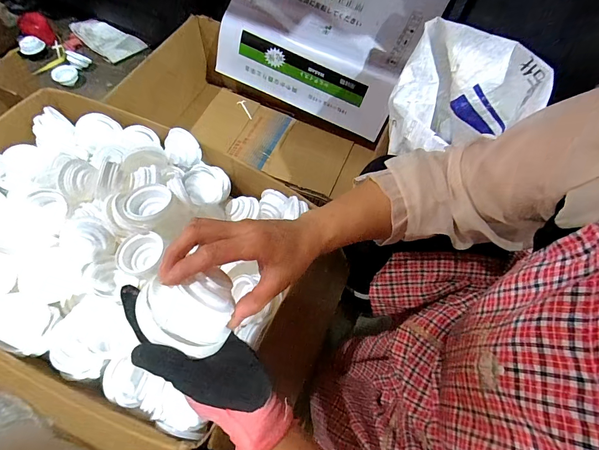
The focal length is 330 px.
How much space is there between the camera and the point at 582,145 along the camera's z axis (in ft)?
0.76

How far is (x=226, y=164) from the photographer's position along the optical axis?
0.68 m

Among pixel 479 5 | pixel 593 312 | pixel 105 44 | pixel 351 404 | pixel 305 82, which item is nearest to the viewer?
pixel 593 312

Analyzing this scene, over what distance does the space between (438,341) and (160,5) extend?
4.520 feet

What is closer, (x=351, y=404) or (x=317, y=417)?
(x=351, y=404)

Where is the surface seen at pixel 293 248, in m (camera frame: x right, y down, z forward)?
(-0.006, 0.022, 0.310)

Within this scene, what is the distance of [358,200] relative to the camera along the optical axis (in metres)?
0.37

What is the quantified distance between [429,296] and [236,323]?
0.28 metres

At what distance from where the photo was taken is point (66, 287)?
545 mm

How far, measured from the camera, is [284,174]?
108.1cm

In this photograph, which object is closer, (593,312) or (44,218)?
(593,312)

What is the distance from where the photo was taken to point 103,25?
1.22 metres

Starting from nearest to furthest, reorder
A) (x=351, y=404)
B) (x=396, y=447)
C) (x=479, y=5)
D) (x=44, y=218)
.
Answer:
(x=396, y=447)
(x=351, y=404)
(x=44, y=218)
(x=479, y=5)

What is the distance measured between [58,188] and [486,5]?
97.5 centimetres

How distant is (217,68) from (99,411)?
967mm

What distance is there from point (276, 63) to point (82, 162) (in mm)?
633

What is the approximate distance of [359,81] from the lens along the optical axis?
956 mm

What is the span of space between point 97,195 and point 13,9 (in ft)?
4.44

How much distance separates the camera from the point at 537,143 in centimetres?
29.2

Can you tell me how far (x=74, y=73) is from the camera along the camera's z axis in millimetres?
1134

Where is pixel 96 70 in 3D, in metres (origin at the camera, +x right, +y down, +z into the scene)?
(-0.748, -0.567, 1.185)

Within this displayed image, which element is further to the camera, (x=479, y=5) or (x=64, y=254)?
(x=479, y=5)

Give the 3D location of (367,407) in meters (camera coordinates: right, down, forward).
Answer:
(0.105, 0.282, 0.521)
